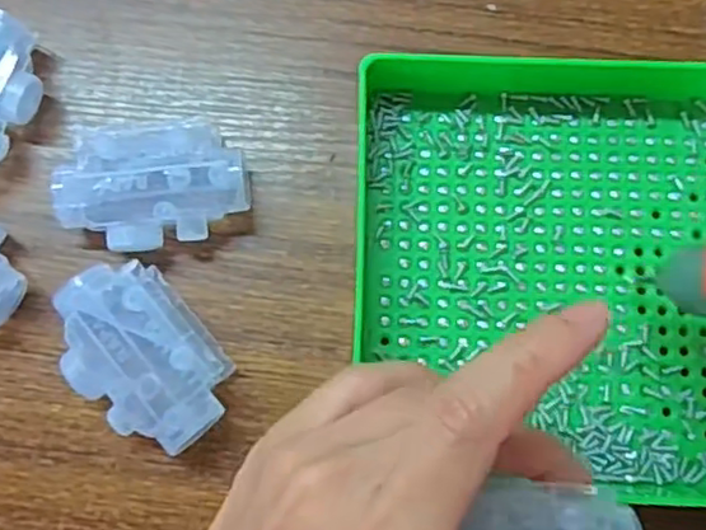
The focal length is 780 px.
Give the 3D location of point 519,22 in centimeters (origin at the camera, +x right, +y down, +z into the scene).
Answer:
(6.7, -9.9, 31.6)

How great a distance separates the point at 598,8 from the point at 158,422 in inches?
9.26

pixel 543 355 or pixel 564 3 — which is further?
pixel 564 3

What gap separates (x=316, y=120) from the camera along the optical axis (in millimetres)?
308

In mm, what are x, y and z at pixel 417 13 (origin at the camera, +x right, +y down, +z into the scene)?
(26, -103, 316)

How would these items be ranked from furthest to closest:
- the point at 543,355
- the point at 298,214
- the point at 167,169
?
the point at 298,214 → the point at 167,169 → the point at 543,355

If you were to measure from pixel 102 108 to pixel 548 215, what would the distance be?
178 mm

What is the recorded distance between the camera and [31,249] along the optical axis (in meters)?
0.299

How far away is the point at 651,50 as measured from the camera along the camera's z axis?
1.035 ft

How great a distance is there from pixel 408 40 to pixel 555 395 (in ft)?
0.488

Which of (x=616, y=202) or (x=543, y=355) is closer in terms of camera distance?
(x=543, y=355)

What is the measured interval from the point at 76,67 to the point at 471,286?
7.07 inches

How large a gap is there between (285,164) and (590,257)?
12.0 cm

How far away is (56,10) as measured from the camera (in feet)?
1.015

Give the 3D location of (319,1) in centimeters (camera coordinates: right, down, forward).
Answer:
(-1.4, -10.9, 31.4)

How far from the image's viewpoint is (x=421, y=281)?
0.289 meters

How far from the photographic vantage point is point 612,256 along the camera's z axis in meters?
0.291

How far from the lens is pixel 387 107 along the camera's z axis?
29.4 cm

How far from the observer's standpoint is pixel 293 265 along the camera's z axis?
11.84 inches

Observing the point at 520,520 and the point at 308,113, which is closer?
the point at 520,520

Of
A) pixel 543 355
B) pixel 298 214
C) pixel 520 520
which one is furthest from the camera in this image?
pixel 298 214

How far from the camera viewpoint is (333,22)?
314 mm

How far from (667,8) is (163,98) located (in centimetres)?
20.7
